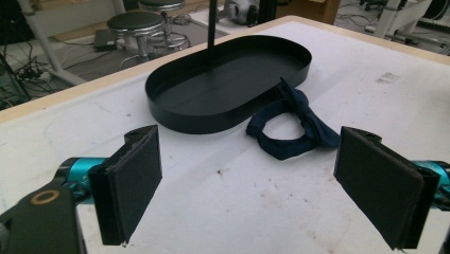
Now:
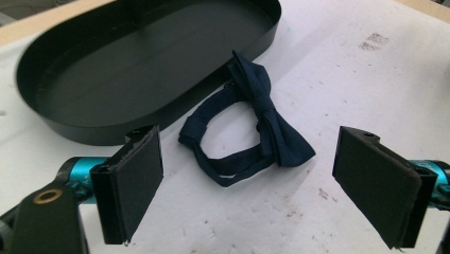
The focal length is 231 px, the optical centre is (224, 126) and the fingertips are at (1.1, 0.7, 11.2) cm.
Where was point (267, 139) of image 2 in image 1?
[310, 130]
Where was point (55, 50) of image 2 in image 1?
[159, 80]
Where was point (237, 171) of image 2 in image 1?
[289, 151]
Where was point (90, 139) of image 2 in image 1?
[183, 129]
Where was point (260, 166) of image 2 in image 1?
[306, 148]
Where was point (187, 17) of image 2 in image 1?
[241, 63]
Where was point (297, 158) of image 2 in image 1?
[333, 143]
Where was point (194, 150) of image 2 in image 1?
[258, 137]
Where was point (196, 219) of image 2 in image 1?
[262, 178]
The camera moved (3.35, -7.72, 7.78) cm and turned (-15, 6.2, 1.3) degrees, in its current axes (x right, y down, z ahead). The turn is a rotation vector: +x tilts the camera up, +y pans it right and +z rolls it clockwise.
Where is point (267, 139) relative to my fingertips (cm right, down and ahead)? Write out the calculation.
Same point in image 1: (310, 130)
Lens distortion: small
Corrected for the turn = (310, 130) rotated by (15, -6.2, -1.3) degrees = (284, 68)
Disparity in y = 68 − 139 = -71 px
Pixels from centre = 68 − 126 = -58 px
Depth = (focal length × move down − pixels from centre × move ahead) ÷ disparity = (231 × (-7.72) − (-58) × 7.78) ÷ (-71) = (-1783.32 − (-451.24)) ÷ (-71) = -1332.08 ÷ (-71) = 18.8 cm
Right of the camera = (x − centre x) × depth ÷ focal length = (267 − 224) × 18.8 ÷ 231 = 3.5 cm
Down from the camera = (y − centre y) × depth ÷ focal length = (139 − 126) × 18.8 ÷ 231 = 1.1 cm
From the fingertips = (right, down, depth) − fingertips = (3.5, 1.1, 18.8) − (1.1, 0.7, 11.2) = (2.4, 0.4, 7.6) cm
Between the fingers? no
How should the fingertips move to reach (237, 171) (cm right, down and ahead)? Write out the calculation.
Same point in image 1: (289, 151)
Lens distortion: small
Corrected for the turn = (289, 151) rotated by (15, -6.2, -1.3) degrees = (263, 89)
Disparity in y = 89 − 171 = -82 px
Pixels from centre = 89 − 126 = -37 px
Depth = (focal length × move down − pixels from centre × move ahead) ÷ disparity = (231 × (-7.72) − (-37) × 7.78) ÷ (-82) = (-1783.32 − (-287.86)) ÷ (-82) = -1495.46 ÷ (-82) = 18.2 cm
Right of the camera = (x − centre x) × depth ÷ focal length = (237 − 224) × 18.2 ÷ 231 = 1.0 cm
Down from the camera = (y − centre y) × depth ÷ focal length = (171 − 126) × 18.2 ÷ 231 = 3.5 cm
From the fingertips = (right, down, depth) − fingertips = (1.0, 3.5, 18.2) − (1.1, 0.7, 11.2) = (-0.1, 2.8, 7.0) cm
Between the fingers? no
